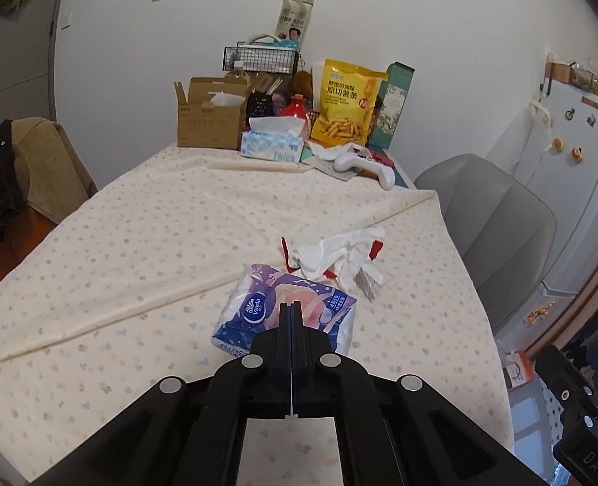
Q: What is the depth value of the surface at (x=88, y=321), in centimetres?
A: Roughly 19.1 centimetres.
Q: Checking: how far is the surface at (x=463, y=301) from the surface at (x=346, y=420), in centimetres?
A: ~37.6 centimetres
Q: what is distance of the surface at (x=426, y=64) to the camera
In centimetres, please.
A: 78.3 centimetres or so.
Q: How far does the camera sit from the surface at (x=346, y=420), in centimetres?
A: Its depth is about 5.4 centimetres.
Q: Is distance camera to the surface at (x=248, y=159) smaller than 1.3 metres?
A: Yes
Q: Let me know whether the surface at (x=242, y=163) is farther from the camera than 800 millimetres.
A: No
